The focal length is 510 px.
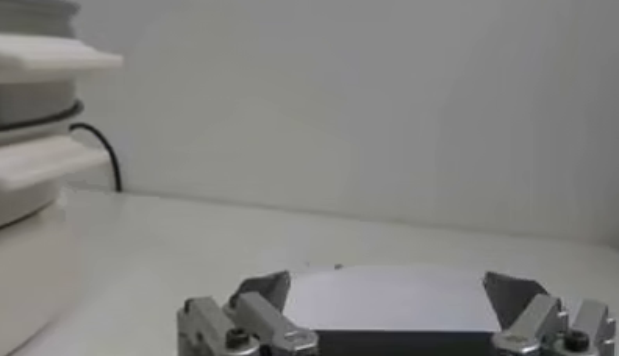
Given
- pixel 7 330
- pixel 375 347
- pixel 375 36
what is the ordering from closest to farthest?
1. pixel 375 347
2. pixel 7 330
3. pixel 375 36

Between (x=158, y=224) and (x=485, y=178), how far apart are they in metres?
0.385

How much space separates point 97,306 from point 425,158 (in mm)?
385

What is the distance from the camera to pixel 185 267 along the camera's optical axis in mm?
486

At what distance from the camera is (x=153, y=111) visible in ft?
2.138

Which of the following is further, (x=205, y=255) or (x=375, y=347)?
(x=205, y=255)

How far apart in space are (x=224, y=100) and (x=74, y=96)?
28.0cm

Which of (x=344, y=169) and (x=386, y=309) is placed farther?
(x=344, y=169)

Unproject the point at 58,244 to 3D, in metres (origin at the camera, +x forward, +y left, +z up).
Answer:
(0.369, 0.169, -0.045)

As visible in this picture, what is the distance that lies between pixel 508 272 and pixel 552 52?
0.261m

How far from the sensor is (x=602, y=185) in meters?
0.592

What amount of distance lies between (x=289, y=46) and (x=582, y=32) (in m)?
0.341

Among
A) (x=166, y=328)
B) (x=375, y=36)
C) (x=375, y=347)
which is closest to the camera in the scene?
(x=375, y=347)

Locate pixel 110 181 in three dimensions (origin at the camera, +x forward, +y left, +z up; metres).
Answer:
(0.683, 0.252, -0.004)

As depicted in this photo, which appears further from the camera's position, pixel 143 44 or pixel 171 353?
pixel 143 44

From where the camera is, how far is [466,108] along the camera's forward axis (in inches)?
23.37

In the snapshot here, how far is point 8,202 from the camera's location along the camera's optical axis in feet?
1.032

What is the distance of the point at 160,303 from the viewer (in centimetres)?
42.1

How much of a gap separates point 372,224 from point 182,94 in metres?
0.282

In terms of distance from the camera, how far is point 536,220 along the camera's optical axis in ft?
2.017

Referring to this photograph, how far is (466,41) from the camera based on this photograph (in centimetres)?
57.5

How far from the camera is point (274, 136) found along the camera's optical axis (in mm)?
637

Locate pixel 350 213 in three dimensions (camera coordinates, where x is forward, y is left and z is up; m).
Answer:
(0.646, -0.054, -0.044)
